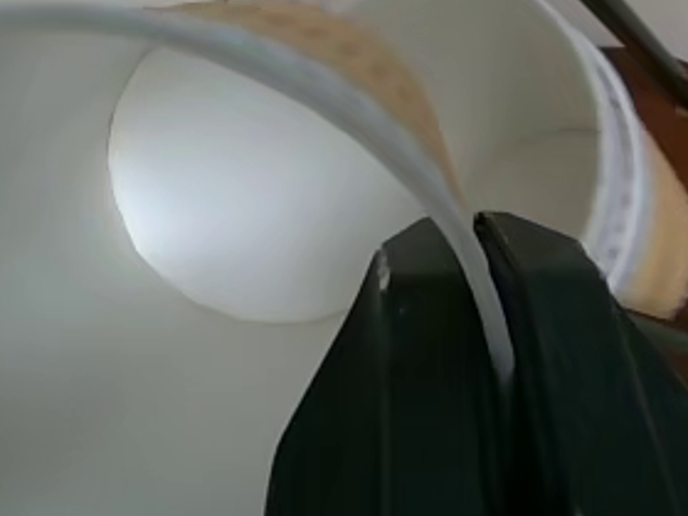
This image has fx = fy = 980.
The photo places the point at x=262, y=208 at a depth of 14.4 cm.
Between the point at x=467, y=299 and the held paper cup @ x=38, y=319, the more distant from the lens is the held paper cup @ x=38, y=319.
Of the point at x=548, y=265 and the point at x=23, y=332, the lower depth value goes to the point at x=548, y=265.
